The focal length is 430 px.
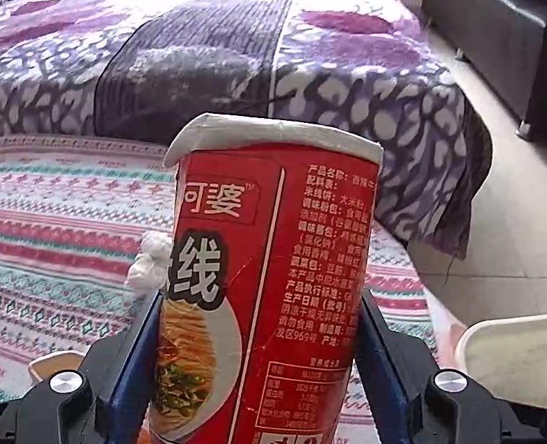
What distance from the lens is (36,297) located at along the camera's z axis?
35.3 centimetres

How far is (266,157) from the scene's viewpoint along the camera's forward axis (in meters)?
0.10

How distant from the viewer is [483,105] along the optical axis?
4.289 feet

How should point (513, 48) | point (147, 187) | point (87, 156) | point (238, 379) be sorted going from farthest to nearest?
point (513, 48) → point (87, 156) → point (147, 187) → point (238, 379)

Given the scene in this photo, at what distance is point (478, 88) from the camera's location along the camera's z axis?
142.1 centimetres

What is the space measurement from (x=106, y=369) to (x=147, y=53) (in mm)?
617

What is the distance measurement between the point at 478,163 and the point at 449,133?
94 mm

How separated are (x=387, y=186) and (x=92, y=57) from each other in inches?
19.31

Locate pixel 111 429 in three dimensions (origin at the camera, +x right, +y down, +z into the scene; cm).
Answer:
(-3.0, 3.9, 6.9)

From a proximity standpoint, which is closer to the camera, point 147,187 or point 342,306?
point 342,306

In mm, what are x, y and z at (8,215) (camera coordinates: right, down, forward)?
(-308, -4, 428)

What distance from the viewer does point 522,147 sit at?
3.623 ft

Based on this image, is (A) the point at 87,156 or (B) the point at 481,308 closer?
(A) the point at 87,156

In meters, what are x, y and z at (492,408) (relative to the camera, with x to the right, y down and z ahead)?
(0.042, 0.036, 0.068)

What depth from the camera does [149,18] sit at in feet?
2.52

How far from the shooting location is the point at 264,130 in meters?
0.10

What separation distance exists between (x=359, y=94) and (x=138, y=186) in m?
0.30

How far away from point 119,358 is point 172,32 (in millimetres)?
696

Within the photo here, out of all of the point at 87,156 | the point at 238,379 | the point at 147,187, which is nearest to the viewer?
the point at 238,379

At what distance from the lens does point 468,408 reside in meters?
0.07

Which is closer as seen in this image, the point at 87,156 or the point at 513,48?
the point at 87,156

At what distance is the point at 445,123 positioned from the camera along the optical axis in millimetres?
525

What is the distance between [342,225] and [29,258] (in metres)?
0.40
